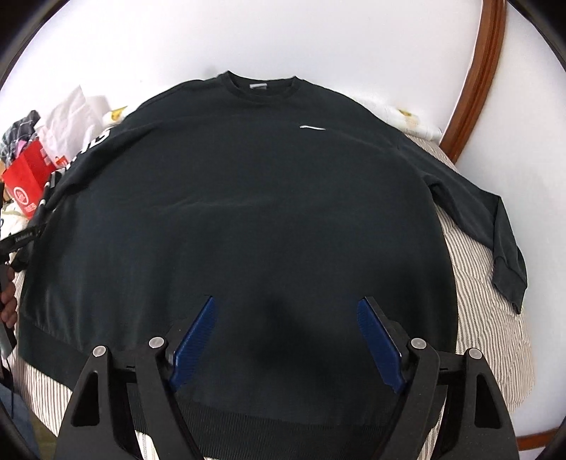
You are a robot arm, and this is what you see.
Can you tell me which is farther away, the point at (272, 303) or the point at (165, 78)?
=> the point at (165, 78)
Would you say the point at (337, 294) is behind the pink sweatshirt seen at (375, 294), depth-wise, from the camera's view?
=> no pink sweatshirt in this image
